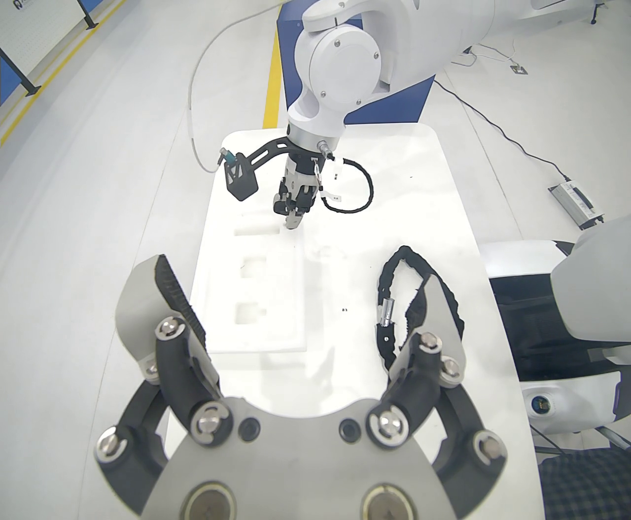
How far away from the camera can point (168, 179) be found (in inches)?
56.21

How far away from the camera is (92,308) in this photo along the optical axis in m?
1.108

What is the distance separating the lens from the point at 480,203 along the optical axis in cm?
124.2

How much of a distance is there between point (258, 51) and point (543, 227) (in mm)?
2511

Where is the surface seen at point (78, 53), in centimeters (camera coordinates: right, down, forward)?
(-253.4, -238.8, 232.1)

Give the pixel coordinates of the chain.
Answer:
(415, 259)

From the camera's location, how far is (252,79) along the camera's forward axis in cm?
182.5

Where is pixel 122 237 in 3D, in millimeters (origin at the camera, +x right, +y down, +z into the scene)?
(-999, -154, 1273)

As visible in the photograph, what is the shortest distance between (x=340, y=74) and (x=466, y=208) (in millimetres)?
1312

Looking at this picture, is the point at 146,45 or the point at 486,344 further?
the point at 146,45

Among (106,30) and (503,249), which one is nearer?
(503,249)

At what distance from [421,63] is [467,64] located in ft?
7.902

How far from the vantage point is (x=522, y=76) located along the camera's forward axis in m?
1.698

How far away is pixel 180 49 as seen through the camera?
6.901 feet

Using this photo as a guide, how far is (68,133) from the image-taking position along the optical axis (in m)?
1.708

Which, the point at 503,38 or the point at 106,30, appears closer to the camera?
the point at 503,38

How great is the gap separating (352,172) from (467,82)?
1.950 m

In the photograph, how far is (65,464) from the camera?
2.723ft
